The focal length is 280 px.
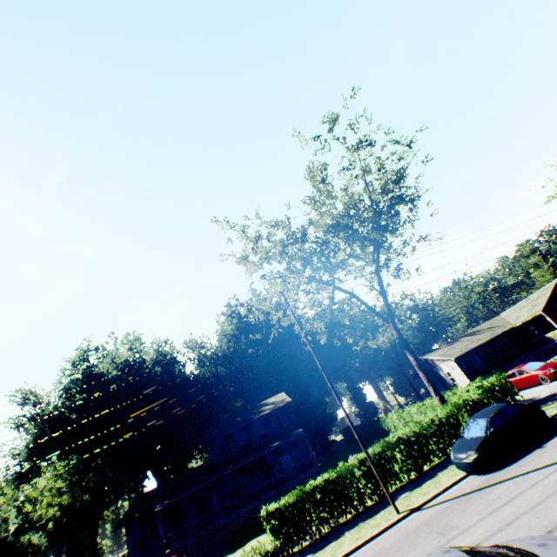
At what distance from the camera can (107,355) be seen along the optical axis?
4991 cm

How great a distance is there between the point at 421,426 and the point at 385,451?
261 centimetres

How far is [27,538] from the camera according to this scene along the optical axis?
47344 millimetres

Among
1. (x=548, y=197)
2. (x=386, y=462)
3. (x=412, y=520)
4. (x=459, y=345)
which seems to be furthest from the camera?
(x=548, y=197)

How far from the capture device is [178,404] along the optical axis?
45.4m

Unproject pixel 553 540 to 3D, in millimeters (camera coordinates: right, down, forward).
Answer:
(4872, 4656, 4941)

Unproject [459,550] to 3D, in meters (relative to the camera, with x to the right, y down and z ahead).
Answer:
(3.23, 4.84, 4.96)

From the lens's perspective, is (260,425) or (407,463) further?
(260,425)

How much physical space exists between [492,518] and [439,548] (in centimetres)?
524

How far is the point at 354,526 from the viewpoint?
13.1m

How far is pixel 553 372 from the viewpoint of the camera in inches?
789

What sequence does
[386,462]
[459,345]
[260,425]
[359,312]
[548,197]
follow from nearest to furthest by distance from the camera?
[386,462] < [359,312] < [260,425] < [459,345] < [548,197]

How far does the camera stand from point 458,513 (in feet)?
32.1

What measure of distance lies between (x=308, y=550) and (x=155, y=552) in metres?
24.4

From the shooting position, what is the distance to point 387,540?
416 inches

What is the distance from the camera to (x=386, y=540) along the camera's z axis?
10.5 meters

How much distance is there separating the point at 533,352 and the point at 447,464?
30.7 m

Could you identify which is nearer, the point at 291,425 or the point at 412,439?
the point at 412,439

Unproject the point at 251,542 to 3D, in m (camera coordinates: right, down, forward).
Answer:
(-1.96, 19.53, 20.59)

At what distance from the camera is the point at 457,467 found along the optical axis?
12680 mm

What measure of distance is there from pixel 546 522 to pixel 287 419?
29.5 m

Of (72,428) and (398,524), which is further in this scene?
(72,428)

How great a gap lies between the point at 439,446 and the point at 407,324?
56124mm
